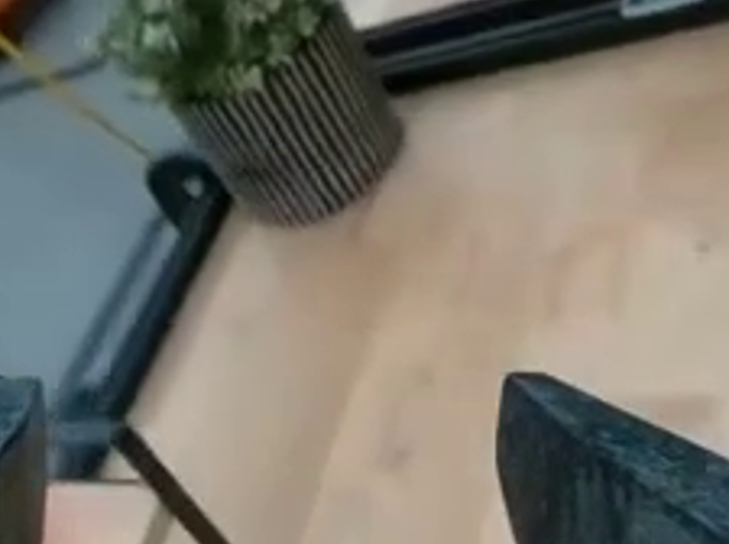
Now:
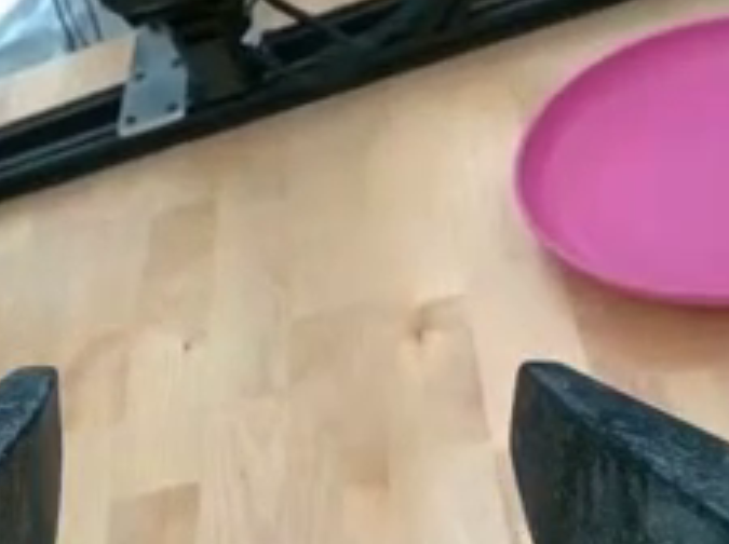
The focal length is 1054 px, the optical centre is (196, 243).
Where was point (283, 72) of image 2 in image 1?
out of view
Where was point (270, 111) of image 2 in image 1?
out of view
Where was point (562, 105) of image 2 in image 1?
out of view
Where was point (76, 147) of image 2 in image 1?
[566, 25]
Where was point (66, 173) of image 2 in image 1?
[550, 52]
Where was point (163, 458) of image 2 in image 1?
[671, 362]
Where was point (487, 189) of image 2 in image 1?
out of view
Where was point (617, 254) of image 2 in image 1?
out of view
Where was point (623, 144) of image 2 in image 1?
out of view
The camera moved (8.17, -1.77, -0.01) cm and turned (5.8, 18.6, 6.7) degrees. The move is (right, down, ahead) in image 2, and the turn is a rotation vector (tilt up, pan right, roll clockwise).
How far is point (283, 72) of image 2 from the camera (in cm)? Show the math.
Match in image 1: out of view, so can't triangulate
Estimated depth ≈ 71.4 cm
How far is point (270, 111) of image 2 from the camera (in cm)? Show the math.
Match in image 1: out of view, so can't triangulate
Estimated depth ≈ 72.1 cm
